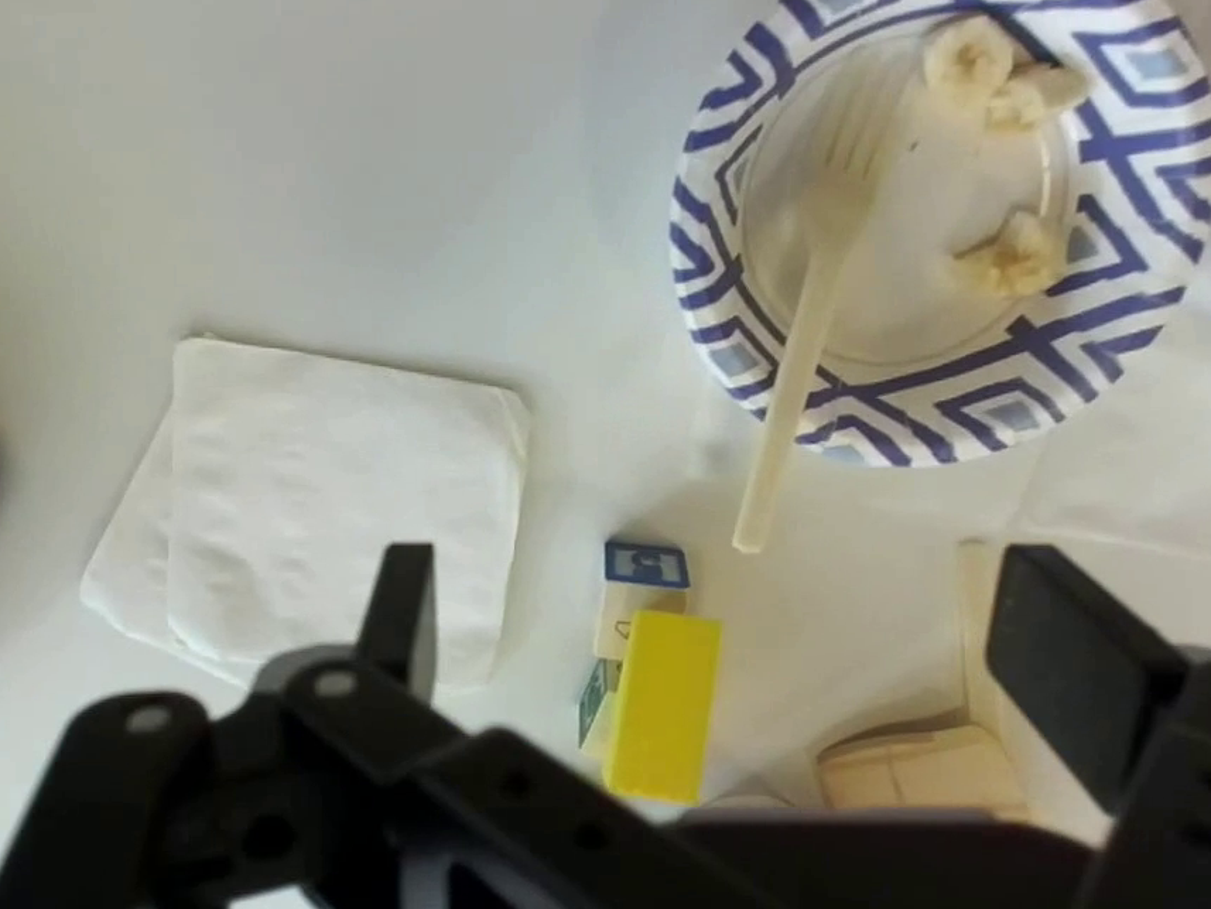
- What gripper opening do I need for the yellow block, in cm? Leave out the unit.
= 3.0
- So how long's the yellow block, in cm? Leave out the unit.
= 6.3
